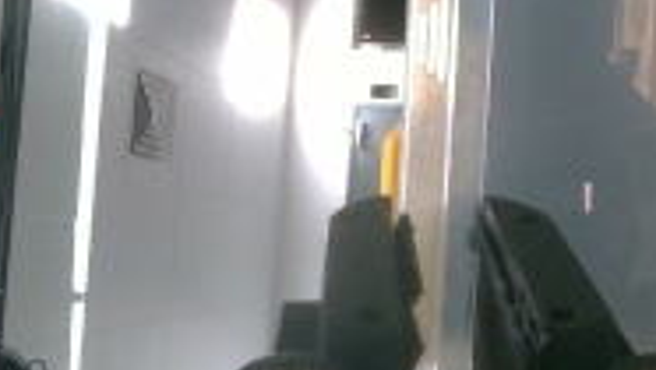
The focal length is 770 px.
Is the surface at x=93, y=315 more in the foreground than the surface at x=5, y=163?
No
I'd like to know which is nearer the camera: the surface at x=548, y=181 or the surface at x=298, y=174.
Comparing how far the surface at x=548, y=181 and the surface at x=298, y=174 are from the camera, the nearer is the surface at x=548, y=181.
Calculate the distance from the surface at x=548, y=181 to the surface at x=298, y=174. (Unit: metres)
The real-world distance between the surface at x=548, y=181 and the surface at x=298, y=174 is approximately 4.30 m.
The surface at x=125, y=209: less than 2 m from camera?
No
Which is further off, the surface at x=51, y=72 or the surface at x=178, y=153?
Comparing the surface at x=51, y=72 with the surface at x=178, y=153, the object at greater depth is the surface at x=178, y=153.
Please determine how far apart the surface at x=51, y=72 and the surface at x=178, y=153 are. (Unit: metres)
The vector from the surface at x=51, y=72 to the surface at x=178, y=153 has a length of 0.87 m.
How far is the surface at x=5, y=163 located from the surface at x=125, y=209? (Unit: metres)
Measured point to point, the surface at x=5, y=163 and the surface at x=125, y=209 are 1.54 m apart.
